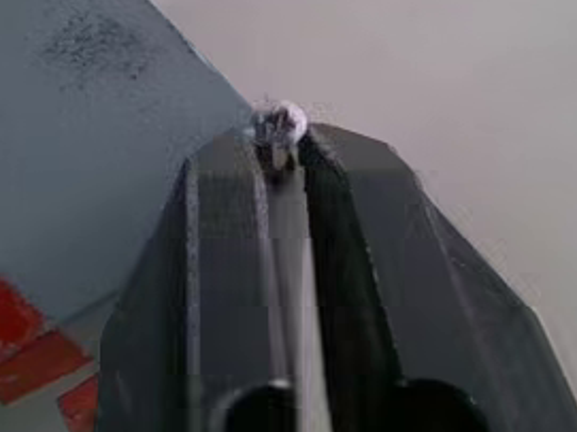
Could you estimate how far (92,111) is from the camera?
11.3 cm

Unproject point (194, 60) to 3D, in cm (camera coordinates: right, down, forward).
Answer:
(-1.4, -2.2, 11.8)

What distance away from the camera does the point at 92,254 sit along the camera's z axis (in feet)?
0.331

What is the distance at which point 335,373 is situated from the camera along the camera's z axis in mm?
75

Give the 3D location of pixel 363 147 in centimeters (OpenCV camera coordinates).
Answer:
(0.8, -0.7, 8.8)

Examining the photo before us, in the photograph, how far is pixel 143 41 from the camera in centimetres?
12.0

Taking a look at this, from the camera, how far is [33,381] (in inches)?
3.94

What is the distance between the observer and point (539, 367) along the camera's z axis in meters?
0.068

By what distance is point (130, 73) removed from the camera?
117 mm

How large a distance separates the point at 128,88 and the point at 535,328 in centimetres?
6.7

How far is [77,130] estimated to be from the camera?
111 millimetres

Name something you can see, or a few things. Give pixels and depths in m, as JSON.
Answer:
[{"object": "tiny screw", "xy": [275, 130], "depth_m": 0.096}]
